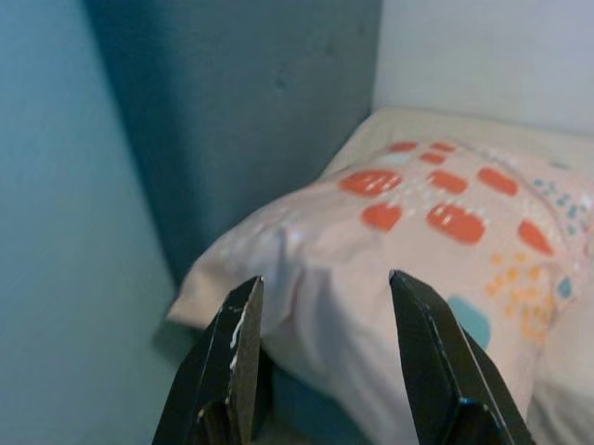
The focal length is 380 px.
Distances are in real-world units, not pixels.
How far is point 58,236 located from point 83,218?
0.029 meters

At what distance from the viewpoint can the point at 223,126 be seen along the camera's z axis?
0.419 m

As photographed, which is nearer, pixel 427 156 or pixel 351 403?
pixel 351 403

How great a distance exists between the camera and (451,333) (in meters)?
0.081

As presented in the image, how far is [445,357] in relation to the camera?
0.075 m

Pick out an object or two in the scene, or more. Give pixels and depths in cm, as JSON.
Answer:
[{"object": "pillow", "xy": [436, 241], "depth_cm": 39.7}]

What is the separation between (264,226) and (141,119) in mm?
169

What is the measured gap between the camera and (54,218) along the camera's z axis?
1.148 feet

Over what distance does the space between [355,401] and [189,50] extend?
0.357 m

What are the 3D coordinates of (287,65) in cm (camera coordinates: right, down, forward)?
(-1.7, -22.0, 52.8)

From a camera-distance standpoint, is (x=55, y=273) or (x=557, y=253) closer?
(x=55, y=273)

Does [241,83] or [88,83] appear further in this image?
[241,83]

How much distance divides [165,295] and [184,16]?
1.194 ft

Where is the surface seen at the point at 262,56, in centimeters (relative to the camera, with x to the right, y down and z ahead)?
(-4.5, -20.3, 46.0)

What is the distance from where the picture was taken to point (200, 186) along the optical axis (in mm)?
416

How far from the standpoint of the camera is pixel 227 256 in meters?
0.423

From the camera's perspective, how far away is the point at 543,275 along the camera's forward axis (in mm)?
415

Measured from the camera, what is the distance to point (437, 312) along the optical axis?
0.086m
